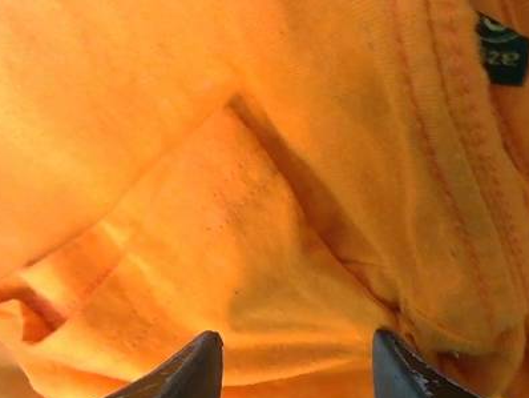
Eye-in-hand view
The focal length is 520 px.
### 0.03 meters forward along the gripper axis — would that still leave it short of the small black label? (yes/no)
no

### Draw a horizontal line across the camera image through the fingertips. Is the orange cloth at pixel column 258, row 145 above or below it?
above

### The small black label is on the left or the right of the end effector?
right

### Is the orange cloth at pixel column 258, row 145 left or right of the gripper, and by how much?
left by 0.008 meters

